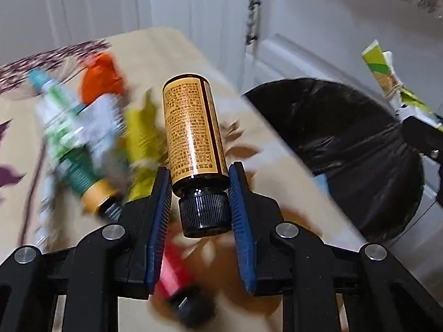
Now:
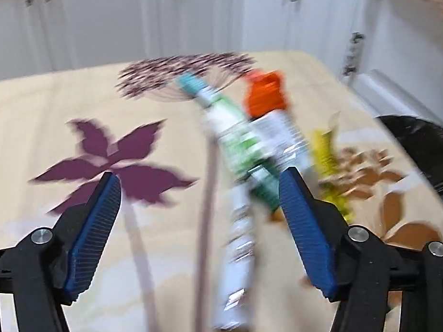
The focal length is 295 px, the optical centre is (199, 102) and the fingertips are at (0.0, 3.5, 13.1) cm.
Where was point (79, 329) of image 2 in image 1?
out of view
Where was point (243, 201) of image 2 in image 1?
[48, 192]
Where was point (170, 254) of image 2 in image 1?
out of view
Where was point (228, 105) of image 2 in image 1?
[54, 97]
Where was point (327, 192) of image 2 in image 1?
[140, 177]
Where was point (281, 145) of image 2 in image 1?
[93, 132]
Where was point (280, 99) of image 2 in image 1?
[115, 82]
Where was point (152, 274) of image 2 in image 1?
out of view
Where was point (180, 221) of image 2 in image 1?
[8, 216]
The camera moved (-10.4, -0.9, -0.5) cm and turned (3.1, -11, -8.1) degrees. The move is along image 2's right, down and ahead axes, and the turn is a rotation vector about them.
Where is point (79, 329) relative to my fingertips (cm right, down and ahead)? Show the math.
In image 1: out of view, so can't triangulate
Depth ≈ 12.6 cm
Right of the camera ≈ -7.2 cm
Down from the camera ≈ 13.6 cm
Offset = (right, down, depth) − fingertips = (-7.2, 13.6, 12.6) − (0.0, 3.5, 13.1) = (-7.2, 10.1, -0.5) cm
Would closing now pinch that exact spot? no
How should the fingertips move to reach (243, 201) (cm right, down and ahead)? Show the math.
In image 1: (48, 192)
Lens distortion: too large to triangulate
Depth ≈ 19.0 cm
Right of the camera ≈ 3.0 cm
Down from the camera ≈ 6.7 cm
Offset = (right, down, depth) − fingertips = (3.0, 6.7, 19.0) − (0.0, 3.5, 13.1) = (3.0, 3.2, 5.9) cm
Would closing now pinch that exact spot? no
